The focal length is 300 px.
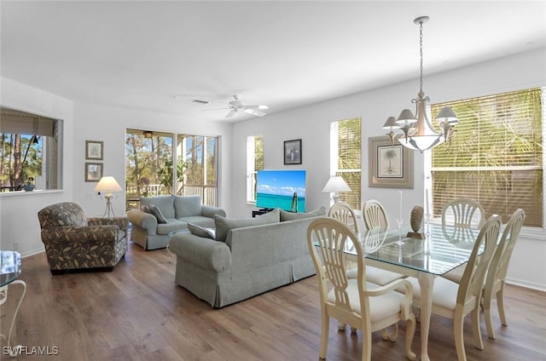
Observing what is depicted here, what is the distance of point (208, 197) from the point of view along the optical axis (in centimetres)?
789

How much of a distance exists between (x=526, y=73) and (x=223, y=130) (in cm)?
615

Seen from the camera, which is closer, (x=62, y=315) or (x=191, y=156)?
(x=62, y=315)

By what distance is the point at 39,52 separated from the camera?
3.41m

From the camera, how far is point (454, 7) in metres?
2.53

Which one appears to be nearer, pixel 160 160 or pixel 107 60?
pixel 107 60

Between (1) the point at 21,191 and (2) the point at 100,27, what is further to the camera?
(1) the point at 21,191

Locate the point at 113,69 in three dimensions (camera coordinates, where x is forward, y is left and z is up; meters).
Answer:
(3.95, 2.11, 1.47)

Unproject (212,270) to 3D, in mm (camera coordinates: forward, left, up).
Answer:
(2928, 589, -882)

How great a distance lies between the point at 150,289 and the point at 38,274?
1.73 m

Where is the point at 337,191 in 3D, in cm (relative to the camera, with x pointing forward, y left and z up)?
(508, -109, -20)

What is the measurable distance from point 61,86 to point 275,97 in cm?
345

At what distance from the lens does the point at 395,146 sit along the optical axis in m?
4.63

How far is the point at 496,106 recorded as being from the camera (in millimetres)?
3756

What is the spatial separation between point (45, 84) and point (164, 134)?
261 cm

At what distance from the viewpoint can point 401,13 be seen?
102 inches

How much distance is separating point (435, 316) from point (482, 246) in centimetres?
84

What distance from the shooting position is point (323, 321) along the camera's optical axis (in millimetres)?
2123

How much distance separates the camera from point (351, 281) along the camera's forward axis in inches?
94.0

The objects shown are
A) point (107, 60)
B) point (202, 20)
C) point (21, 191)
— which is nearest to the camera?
point (202, 20)

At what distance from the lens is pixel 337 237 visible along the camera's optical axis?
183 centimetres

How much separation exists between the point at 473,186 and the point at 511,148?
62cm

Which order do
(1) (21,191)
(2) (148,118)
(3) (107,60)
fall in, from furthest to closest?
(2) (148,118)
(1) (21,191)
(3) (107,60)
